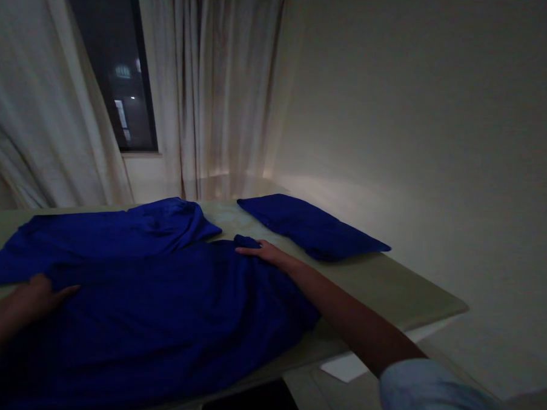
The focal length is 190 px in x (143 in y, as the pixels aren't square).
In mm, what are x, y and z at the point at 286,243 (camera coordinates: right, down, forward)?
(39, 172, 669)

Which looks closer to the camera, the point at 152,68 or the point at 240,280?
the point at 240,280

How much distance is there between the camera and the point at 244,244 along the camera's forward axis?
518mm

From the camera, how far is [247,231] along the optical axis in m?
0.695

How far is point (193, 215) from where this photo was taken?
2.080 ft

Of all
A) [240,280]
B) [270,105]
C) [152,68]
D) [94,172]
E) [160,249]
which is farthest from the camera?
[270,105]

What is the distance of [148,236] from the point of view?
50.2cm

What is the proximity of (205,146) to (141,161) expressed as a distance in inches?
21.06

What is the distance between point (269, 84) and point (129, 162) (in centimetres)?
129.4

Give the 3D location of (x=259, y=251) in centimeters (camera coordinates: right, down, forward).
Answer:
(-3.7, 15.2, 47.2)

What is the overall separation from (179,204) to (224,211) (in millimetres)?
202

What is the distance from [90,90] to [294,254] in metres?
1.449

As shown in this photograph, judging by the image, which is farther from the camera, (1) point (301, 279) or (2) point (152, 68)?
(2) point (152, 68)

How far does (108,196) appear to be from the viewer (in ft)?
3.970

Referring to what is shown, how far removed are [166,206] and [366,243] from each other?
2.422ft

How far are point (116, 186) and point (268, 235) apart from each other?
1.326m

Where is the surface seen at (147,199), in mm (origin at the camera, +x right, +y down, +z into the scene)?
(-1087, -61, 1435)

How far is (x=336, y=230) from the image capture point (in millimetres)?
748

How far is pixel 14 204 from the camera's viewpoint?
2.863ft

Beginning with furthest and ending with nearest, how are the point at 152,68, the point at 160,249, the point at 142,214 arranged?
the point at 152,68, the point at 142,214, the point at 160,249

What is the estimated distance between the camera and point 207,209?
2.655ft

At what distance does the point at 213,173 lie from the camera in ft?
5.248

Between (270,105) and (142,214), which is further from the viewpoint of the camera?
(270,105)
